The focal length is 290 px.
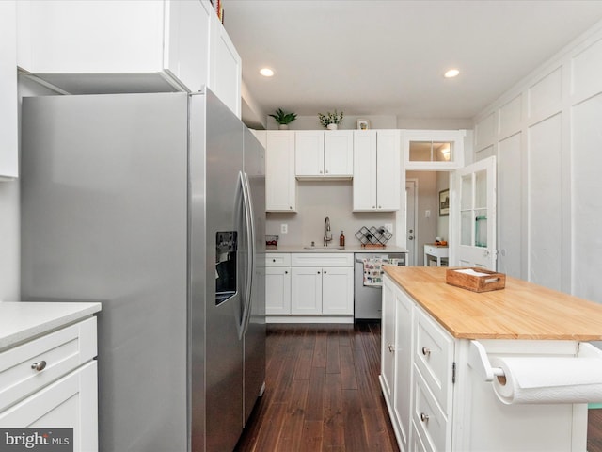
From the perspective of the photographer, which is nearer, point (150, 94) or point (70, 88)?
point (150, 94)

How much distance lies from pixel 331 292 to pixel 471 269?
197 cm

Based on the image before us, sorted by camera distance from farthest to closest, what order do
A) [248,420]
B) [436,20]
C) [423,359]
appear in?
[436,20] > [248,420] > [423,359]

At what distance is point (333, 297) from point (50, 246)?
9.24 ft

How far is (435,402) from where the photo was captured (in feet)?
3.37

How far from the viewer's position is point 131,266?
1104 millimetres

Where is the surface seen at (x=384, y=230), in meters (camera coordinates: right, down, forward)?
(1.14, 0.06, 4.04)

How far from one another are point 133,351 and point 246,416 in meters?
0.84

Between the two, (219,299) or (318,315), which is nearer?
(219,299)

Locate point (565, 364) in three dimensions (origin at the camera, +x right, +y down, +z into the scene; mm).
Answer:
(672, 352, 745)

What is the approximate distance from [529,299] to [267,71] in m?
2.83

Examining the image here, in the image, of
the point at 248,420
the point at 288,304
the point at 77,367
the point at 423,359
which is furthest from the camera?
the point at 288,304

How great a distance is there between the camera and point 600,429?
5.34 ft

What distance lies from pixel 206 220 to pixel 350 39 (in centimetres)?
217

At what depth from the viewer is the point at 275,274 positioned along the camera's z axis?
3498mm

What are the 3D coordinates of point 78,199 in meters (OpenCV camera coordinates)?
(-0.85, -0.10, 1.12)

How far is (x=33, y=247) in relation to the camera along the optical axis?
1.13 m

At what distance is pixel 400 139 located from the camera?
3.79 meters

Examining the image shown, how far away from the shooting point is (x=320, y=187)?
13.5ft

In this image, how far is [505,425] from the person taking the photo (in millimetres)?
890

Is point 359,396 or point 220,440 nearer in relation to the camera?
point 220,440

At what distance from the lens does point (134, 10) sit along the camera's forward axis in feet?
3.83

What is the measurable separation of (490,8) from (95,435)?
3.27 meters
